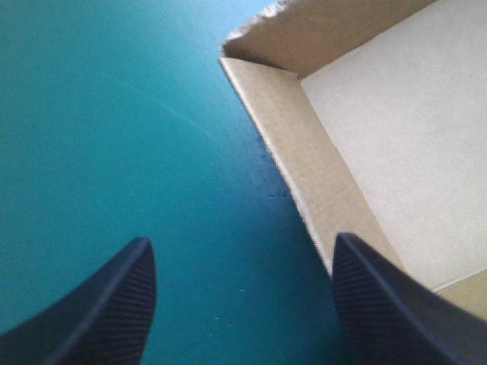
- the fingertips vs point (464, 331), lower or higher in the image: Higher.
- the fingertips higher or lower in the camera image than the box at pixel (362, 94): Lower.
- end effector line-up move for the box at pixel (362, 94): Right: 0.089 m / up: 0.022 m.
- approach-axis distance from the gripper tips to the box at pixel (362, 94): 0.174 m.
